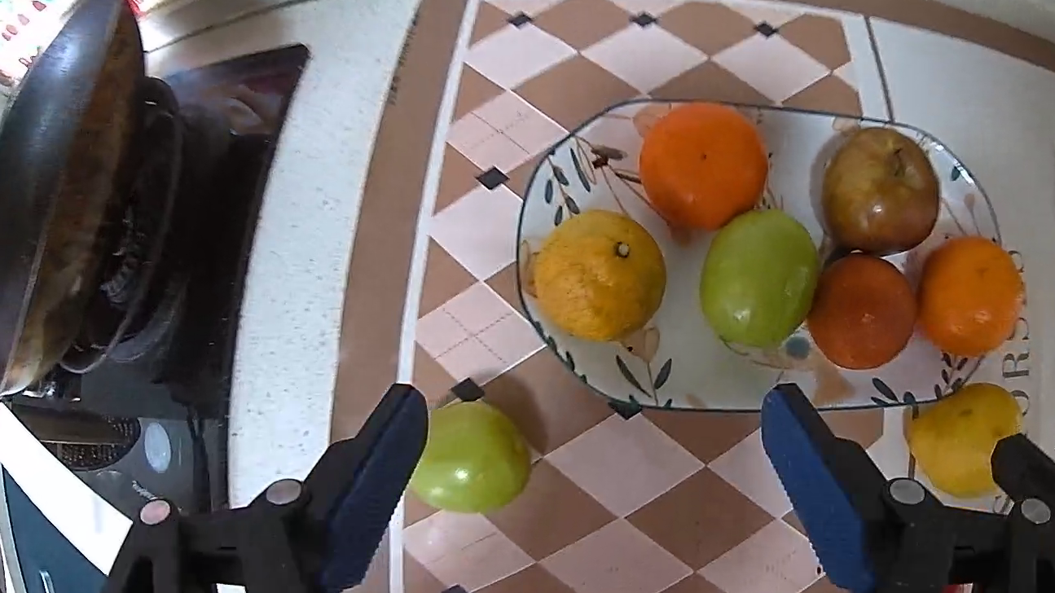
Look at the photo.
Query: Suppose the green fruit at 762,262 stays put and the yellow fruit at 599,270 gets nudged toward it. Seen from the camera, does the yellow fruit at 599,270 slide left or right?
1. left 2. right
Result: 2
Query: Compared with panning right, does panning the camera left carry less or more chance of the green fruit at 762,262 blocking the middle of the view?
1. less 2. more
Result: 1
